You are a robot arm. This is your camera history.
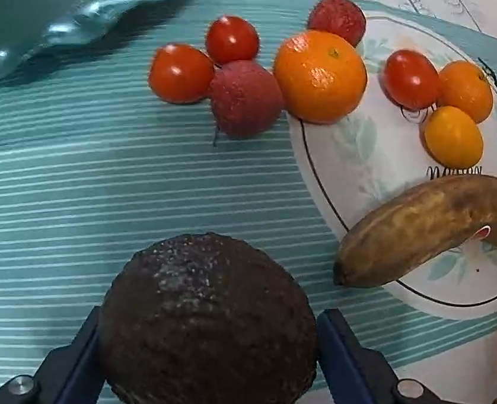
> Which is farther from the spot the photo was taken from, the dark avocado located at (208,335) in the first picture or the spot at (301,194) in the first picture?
I'd go with the spot at (301,194) in the first picture.
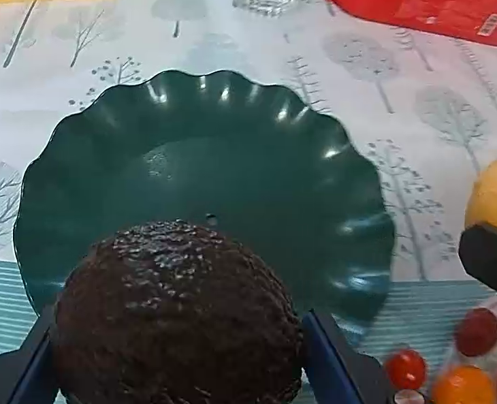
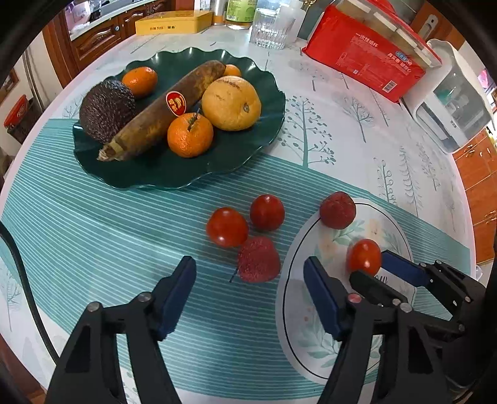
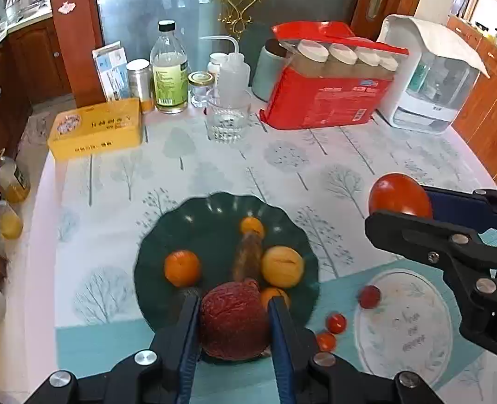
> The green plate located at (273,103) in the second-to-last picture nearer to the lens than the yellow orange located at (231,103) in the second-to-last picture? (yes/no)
No.
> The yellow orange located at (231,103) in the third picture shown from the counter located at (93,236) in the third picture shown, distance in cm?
That's roughly 16.5cm.
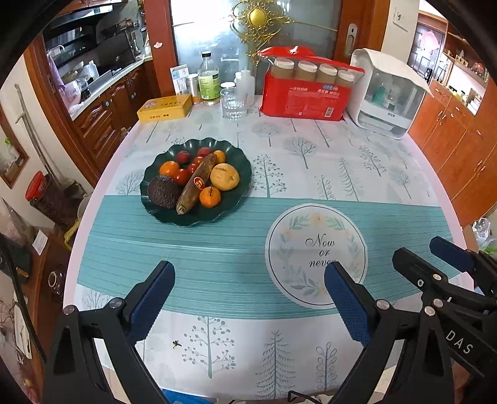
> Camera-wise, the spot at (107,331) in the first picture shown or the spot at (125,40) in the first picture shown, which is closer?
The spot at (107,331) in the first picture shown is nearer the lens.
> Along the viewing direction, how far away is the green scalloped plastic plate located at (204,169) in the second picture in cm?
Depth: 29.1cm.
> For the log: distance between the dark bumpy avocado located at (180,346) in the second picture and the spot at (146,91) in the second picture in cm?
Estimated: 25.9cm.
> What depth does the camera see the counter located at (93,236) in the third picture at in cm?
Its depth is about 12.6cm.
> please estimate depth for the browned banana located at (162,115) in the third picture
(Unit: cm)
Roughly 13.4cm from the viewpoint.
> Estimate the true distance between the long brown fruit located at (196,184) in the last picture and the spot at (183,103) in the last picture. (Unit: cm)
Looks like 35.9cm.
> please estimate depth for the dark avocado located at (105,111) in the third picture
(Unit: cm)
I'd say 11.2cm.
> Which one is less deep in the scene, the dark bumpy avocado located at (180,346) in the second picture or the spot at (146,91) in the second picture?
Looks like the dark bumpy avocado located at (180,346) in the second picture.
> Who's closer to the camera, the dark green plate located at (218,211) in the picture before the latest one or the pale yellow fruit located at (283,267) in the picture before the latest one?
Going with the pale yellow fruit.
